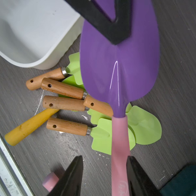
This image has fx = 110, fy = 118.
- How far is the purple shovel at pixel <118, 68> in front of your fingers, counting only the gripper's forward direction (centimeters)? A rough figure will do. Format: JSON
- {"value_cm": 4}
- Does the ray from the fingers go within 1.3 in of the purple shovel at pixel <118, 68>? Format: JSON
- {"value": false}
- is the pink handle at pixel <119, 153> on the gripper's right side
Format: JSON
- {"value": true}
